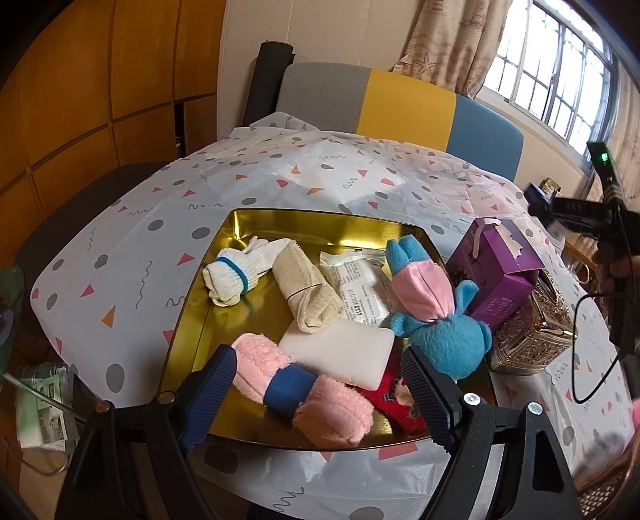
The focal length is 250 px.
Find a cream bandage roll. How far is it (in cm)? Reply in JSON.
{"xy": [316, 306], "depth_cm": 21.3}
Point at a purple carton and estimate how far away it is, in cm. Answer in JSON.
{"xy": [483, 257], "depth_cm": 22.1}
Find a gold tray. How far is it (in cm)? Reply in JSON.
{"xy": [205, 325], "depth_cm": 23.9}
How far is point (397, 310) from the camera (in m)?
0.237
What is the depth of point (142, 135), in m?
0.712
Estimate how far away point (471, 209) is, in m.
0.585
